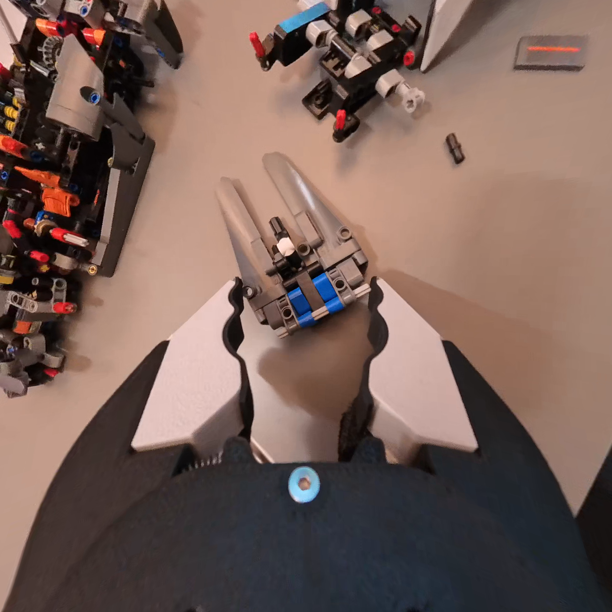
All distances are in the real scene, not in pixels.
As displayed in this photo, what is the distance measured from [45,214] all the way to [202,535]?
0.716 feet

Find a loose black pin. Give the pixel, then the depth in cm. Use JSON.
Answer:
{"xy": [455, 148], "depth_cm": 14.1}

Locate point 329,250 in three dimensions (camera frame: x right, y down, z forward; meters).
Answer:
(0.014, -0.032, 0.147)

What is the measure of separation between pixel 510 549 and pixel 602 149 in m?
0.193

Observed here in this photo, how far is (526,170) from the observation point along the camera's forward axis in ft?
0.457

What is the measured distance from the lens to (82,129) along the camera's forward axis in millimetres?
143

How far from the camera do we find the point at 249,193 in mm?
169

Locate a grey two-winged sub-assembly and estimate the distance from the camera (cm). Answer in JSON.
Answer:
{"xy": [291, 238], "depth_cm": 16.0}

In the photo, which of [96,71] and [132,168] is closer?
[96,71]

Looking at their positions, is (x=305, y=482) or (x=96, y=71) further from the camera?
(x=96, y=71)

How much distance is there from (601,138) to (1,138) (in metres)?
0.320

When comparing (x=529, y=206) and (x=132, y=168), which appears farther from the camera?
(x=132, y=168)

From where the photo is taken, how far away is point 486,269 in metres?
0.141

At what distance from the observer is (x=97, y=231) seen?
0.589 ft

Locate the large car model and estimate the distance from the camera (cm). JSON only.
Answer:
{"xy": [66, 149], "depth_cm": 16.4}

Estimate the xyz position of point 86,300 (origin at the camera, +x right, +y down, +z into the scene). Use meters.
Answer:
(-0.161, -0.004, 0.188)

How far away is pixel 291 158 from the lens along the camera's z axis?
0.538ft

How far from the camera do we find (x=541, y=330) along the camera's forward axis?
13.6cm

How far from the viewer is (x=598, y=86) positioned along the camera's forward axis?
0.441ft

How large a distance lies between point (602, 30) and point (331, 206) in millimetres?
164
